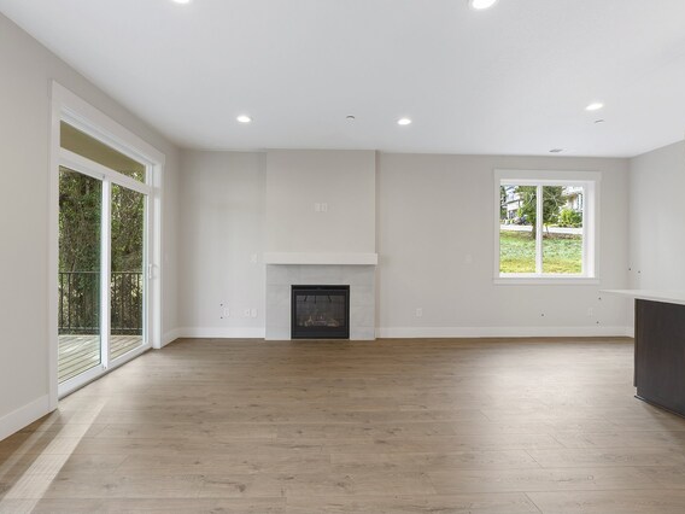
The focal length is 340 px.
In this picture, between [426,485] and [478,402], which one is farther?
[478,402]

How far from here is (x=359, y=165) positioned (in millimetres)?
4890

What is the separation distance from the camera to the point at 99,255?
10.8 feet

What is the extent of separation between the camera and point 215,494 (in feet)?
5.42

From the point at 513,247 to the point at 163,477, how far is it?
208 inches

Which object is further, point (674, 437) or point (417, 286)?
point (417, 286)

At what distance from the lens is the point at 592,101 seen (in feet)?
11.2

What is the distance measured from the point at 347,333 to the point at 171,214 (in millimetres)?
2975

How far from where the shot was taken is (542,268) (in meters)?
5.45

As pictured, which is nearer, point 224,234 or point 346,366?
point 346,366

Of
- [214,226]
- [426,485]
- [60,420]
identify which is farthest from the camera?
[214,226]

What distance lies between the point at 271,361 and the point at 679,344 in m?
3.57

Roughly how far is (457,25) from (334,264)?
3167 mm

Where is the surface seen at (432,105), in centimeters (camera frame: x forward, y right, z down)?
(345, 89, -151)

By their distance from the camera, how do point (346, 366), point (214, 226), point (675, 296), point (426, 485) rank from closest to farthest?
point (426, 485) → point (675, 296) → point (346, 366) → point (214, 226)

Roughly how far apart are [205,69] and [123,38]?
1.91 feet

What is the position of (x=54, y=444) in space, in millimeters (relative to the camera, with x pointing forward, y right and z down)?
(2013, -1775, 1156)

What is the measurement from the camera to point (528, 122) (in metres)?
3.94

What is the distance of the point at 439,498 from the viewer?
5.50 feet

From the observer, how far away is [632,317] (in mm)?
5356

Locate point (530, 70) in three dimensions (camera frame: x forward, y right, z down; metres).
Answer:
(2.83, 1.50, -1.50)

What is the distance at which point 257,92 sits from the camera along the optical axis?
3093mm

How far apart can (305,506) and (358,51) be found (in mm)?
2839
